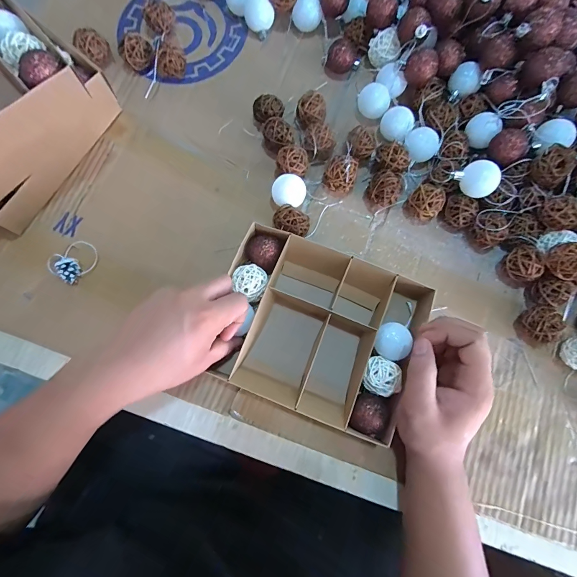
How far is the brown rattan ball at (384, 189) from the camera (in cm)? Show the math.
Opposite edges: (366, 189), (403, 189)
True size ≈ 4.3 cm
Size in the image = 403 - 366 = 37 px
Focal length ≈ 330 px
Distance from the camera = focal length · true size / size in the image = 330 · 4.3 / 37 = 38.4 cm
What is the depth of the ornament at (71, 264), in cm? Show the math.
Opposite edges: (55, 276), (93, 245)
True size ≈ 5.5 cm
Size in the image = √((93 - 55)² + (276 - 245)²) = 49 px
Distance from the camera = focal length · true size / size in the image = 330 · 5.5 / 49 = 37.0 cm
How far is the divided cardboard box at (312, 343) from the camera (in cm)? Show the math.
Opposite edges: (237, 250), (429, 318)
True size ≈ 21.6 cm
Size in the image = √((429 - 237)² + (318 - 250)²) = 204 px
Distance from the camera = focal length · true size / size in the image = 330 · 21.6 / 204 = 34.9 cm
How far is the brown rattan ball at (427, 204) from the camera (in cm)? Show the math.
Opposite edges: (434, 184), (416, 220)
True size ≈ 4.7 cm
Size in the image = √((434 - 416)² + (220 - 184)²) = 40 px
Distance from the camera = focal length · true size / size in the image = 330 · 4.7 / 40 = 38.8 cm
